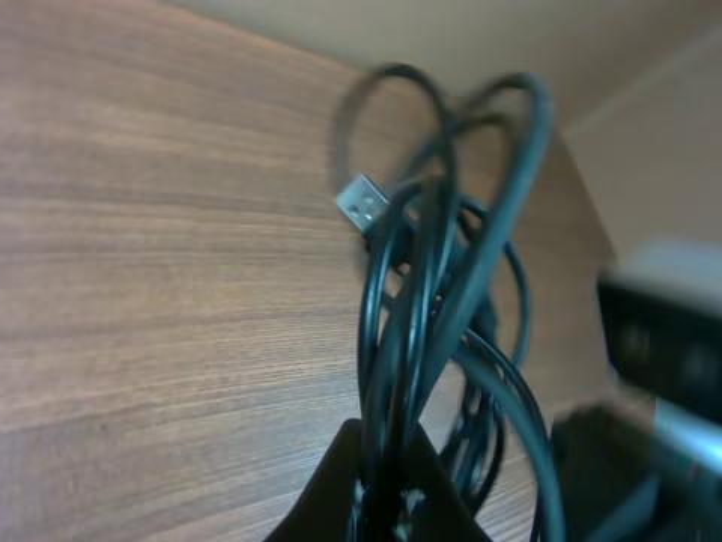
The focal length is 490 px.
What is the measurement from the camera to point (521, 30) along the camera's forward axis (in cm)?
65.1

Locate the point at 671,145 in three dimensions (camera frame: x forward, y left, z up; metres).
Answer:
(0.769, -0.509, 0.206)

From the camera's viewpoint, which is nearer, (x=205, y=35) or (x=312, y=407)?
(x=312, y=407)

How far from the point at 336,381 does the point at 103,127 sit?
27.7 cm

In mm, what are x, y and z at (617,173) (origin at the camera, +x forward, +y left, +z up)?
(841, -456, 173)

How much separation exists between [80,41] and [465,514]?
48.4 cm

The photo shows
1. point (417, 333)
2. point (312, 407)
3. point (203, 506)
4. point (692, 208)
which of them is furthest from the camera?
point (692, 208)

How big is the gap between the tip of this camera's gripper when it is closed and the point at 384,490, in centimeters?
1.6

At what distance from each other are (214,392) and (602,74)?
0.78 meters

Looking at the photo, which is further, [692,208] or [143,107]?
[692,208]

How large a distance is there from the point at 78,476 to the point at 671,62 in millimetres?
939

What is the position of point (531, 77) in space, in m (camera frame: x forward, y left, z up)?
(0.741, -0.265, 0.300)

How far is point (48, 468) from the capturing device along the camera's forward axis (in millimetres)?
286

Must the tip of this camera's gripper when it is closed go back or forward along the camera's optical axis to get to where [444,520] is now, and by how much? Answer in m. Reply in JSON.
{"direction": "back", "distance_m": 0.037}

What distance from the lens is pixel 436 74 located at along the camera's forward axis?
693 millimetres

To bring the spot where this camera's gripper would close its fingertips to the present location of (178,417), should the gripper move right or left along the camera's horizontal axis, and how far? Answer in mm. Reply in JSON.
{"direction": "left", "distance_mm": 127}

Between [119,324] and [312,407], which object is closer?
[119,324]

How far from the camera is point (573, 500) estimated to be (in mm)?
130

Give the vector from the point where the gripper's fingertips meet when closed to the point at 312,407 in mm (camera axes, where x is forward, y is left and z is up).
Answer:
(299, 43, -75)

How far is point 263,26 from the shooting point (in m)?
0.55

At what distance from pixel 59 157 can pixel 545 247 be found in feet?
1.99

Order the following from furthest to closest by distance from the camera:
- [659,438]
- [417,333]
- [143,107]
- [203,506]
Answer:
[143,107] → [203,506] → [659,438] → [417,333]

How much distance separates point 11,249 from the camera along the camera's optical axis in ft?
1.06

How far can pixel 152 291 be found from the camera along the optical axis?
36.2cm

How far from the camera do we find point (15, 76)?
370 millimetres

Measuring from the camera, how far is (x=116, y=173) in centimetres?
38.4

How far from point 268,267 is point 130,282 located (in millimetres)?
111
